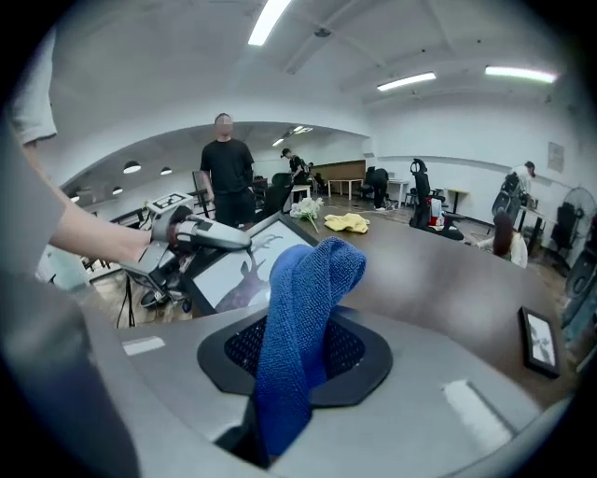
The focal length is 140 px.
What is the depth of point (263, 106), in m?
2.11
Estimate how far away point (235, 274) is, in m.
0.17
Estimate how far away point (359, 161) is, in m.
4.14
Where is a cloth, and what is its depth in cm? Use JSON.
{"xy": [353, 223], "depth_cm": 53.5}
